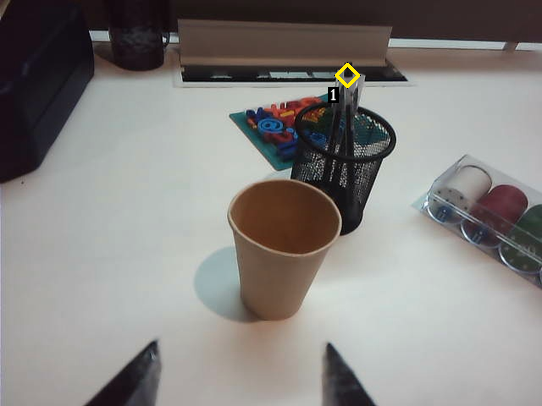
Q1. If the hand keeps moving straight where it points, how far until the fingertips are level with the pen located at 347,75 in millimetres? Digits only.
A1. 283

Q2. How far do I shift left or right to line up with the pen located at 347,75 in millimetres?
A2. 67 to the right

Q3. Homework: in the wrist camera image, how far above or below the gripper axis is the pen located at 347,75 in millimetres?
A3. 15 up

